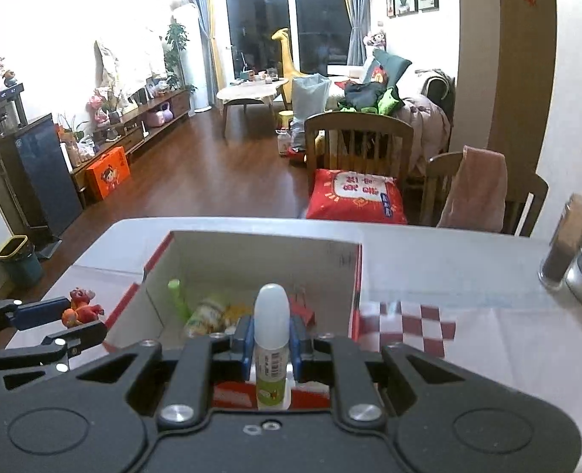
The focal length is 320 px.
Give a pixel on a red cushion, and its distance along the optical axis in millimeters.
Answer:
(358, 198), 1084 millimeters

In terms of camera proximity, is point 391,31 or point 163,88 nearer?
point 391,31

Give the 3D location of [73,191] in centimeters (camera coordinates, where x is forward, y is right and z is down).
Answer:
(210.4, -173.8, -38.5)

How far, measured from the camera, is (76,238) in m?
1.932

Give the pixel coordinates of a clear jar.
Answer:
[567, 243]

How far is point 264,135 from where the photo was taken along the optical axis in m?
3.363

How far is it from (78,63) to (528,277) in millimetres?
3530

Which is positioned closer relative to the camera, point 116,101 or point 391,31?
point 116,101

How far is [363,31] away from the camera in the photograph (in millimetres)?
3847

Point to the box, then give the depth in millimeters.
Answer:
[262, 247], 442 millimeters

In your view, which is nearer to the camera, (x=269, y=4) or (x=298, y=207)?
(x=298, y=207)

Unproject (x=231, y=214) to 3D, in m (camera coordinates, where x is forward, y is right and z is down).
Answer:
(2.082, -0.393, -0.144)

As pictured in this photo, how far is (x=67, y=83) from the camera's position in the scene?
84.66 inches

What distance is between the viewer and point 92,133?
2572 mm

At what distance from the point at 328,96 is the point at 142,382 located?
257.3 cm

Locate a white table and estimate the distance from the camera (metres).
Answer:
(450, 255), 0.536 metres

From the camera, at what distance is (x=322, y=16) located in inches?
149.22

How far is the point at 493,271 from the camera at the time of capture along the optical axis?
1.623ft

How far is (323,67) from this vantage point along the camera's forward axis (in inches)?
167.00

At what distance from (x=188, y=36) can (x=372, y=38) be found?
2.638m

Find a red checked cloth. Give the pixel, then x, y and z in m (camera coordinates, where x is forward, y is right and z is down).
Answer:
[411, 324], at (0.411, 0.171, 0.121)

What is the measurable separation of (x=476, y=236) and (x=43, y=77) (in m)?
3.114
